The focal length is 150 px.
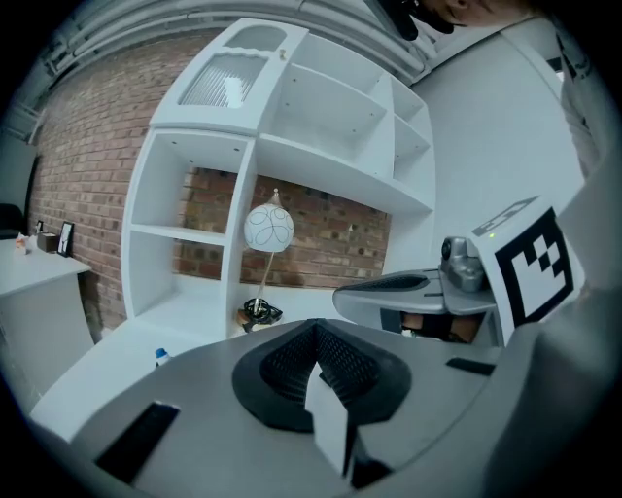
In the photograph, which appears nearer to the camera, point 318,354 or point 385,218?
point 318,354

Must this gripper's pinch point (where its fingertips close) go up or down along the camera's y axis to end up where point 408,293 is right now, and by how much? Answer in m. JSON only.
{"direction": "up", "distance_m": 0.018}

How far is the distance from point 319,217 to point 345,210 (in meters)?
0.146

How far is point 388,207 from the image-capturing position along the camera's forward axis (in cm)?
64.0

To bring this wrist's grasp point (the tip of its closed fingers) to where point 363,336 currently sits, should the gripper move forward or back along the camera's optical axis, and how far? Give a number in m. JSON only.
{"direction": "back", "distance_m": 0.032}

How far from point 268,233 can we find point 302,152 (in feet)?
0.730

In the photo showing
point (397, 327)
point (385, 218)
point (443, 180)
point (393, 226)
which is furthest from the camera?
point (385, 218)

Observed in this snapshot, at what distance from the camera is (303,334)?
8.7 centimetres

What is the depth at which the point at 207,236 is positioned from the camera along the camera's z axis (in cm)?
27.4

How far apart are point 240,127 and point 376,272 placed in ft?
2.907

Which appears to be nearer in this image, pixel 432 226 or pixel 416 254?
pixel 432 226

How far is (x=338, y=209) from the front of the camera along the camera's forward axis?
70.2cm

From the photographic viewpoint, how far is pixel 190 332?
272 millimetres

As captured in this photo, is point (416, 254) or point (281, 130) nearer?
point (281, 130)

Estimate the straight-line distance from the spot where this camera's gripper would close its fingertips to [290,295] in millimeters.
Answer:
502

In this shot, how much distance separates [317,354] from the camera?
0.097 m

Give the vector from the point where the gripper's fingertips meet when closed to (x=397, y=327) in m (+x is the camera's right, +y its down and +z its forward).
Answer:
(0.053, 0.006, -0.020)

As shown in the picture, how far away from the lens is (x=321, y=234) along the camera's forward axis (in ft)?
2.245

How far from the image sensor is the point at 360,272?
0.781 metres

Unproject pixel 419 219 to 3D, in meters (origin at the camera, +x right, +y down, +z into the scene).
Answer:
(0.480, -0.122, 0.577)

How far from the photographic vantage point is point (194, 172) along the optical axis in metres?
0.476

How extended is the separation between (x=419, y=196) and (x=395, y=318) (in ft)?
1.863

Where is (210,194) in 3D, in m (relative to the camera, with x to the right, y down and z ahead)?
(-0.422, -0.213, 0.511)

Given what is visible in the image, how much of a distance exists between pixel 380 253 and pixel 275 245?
67.4cm

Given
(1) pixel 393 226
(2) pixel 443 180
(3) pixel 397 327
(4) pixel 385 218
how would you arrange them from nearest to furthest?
(3) pixel 397 327 < (2) pixel 443 180 < (1) pixel 393 226 < (4) pixel 385 218

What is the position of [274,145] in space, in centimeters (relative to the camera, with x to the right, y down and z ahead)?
(-9.6, -24.9, 31.5)

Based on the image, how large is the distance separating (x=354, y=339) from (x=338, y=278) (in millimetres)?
683
